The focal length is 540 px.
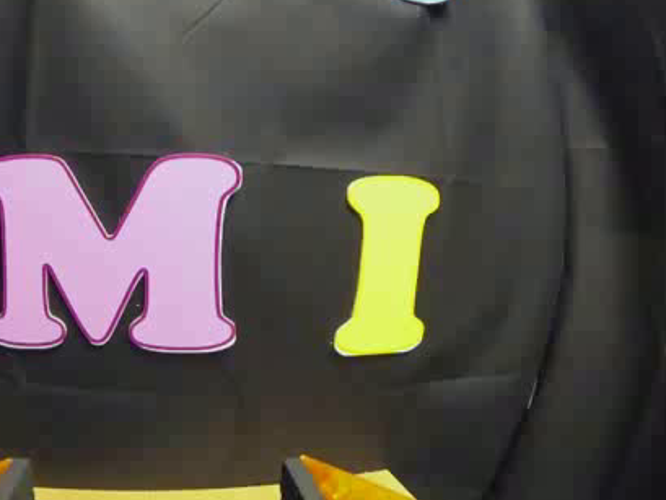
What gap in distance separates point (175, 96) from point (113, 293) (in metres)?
0.344

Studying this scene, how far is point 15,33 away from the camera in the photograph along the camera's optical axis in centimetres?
58.4

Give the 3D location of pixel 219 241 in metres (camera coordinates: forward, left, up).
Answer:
(0.759, 0.169, 0.014)

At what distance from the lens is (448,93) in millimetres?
870

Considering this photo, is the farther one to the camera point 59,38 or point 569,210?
point 569,210

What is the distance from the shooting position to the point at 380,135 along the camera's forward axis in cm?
83.2

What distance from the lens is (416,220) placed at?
0.880 m

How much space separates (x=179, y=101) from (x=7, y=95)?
255 millimetres

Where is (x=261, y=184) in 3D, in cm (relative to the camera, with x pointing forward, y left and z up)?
(76.9, 10.5, 11.0)

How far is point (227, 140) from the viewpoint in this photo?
736 millimetres

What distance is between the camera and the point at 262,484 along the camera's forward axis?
896mm

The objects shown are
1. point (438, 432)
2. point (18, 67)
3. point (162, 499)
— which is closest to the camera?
point (18, 67)

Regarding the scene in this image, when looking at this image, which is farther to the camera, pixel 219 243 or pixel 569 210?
pixel 569 210

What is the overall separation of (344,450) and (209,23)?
86.9cm

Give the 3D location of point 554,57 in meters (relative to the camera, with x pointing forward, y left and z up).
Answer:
(0.938, -0.491, 0.414)

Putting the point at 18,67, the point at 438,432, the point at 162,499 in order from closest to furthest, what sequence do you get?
the point at 18,67 < the point at 162,499 < the point at 438,432

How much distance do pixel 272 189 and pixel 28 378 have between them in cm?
51.6

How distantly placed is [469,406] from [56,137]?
0.945 meters

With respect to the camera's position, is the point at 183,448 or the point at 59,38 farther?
the point at 183,448

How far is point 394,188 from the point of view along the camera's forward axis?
0.853 meters

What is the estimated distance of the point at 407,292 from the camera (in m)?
0.902

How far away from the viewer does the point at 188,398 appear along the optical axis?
0.801m

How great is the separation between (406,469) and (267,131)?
794 millimetres
